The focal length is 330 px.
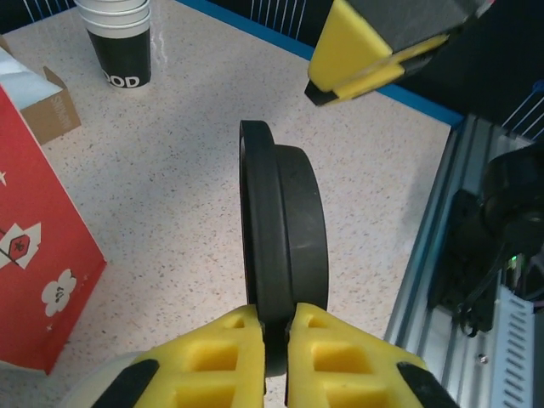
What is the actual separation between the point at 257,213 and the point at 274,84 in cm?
52.8

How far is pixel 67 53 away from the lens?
1.731ft

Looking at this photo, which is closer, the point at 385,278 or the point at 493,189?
the point at 493,189

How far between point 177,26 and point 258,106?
10.35 inches

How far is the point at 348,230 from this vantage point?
1.352 ft

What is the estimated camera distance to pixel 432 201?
1.530ft

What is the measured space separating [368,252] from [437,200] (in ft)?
0.501

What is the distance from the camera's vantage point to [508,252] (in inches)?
13.26

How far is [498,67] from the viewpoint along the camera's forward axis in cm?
54.1

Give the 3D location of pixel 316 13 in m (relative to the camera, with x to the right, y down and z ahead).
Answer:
(0.085, -0.364, 0.628)

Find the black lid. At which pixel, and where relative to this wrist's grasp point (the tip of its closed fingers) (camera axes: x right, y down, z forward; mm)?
(285, 229), offset (2, -28, -12)

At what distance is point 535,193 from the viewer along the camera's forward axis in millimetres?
293

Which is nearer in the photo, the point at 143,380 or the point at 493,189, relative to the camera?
the point at 143,380

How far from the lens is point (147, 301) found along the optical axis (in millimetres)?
324

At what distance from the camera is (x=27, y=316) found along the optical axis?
9.05 inches

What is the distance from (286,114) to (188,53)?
0.709ft

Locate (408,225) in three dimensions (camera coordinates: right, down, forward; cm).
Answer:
(17.9, 2.9, 43.2)
